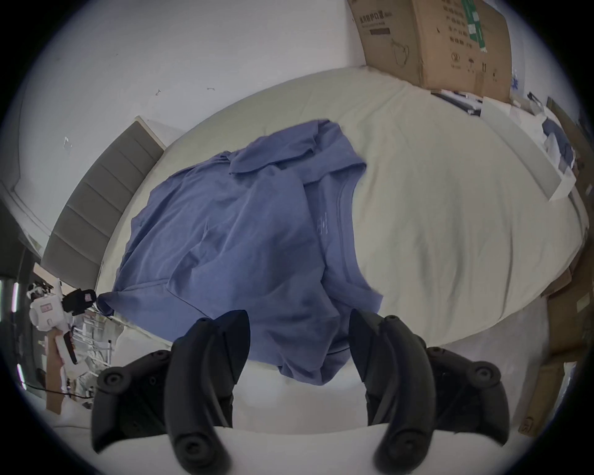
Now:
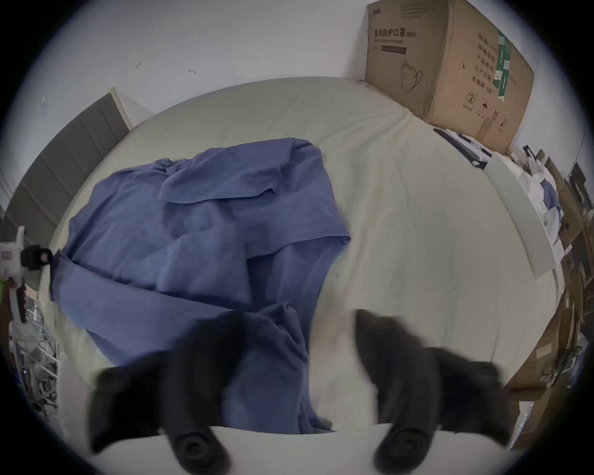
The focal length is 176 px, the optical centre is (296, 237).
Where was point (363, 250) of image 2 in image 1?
[377, 171]
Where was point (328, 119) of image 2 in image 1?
[340, 103]
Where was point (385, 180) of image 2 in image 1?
[388, 133]
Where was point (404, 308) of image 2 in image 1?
[413, 201]
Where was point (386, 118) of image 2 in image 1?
[387, 92]
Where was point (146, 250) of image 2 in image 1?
[225, 205]
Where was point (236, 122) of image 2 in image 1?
[270, 119]
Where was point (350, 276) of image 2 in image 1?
[371, 185]
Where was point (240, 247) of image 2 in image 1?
[298, 179]
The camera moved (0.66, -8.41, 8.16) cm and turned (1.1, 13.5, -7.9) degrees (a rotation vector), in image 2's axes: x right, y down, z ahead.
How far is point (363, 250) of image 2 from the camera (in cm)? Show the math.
Match in image 1: (377, 171)
Lens distortion: too large to triangulate
Depth by eye ≈ 15.3 cm
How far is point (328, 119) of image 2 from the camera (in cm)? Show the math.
Match in image 1: (340, 103)
Lens distortion: too large to triangulate
Depth by eye ≈ 29.6 cm
